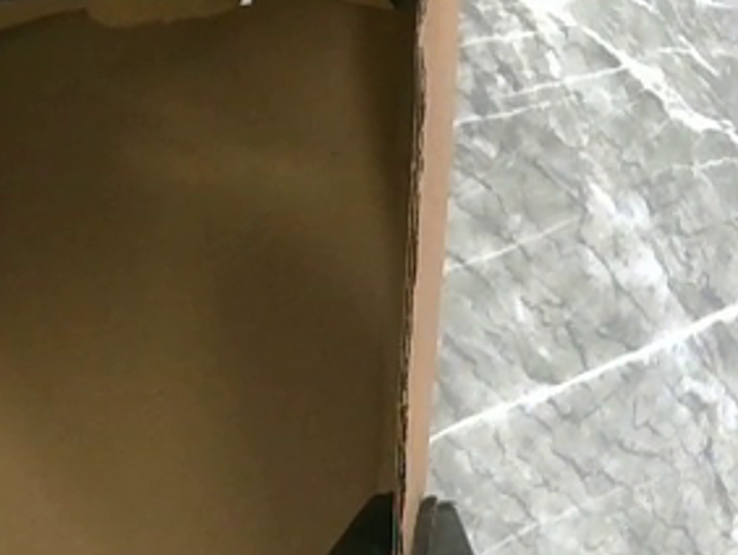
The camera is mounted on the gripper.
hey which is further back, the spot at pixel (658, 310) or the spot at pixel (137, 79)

spot at pixel (658, 310)

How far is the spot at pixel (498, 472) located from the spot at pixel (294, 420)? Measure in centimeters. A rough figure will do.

10

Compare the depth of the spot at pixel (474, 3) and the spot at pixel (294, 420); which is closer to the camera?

spot at pixel (294, 420)

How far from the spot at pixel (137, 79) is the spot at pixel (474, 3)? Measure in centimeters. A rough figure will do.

10

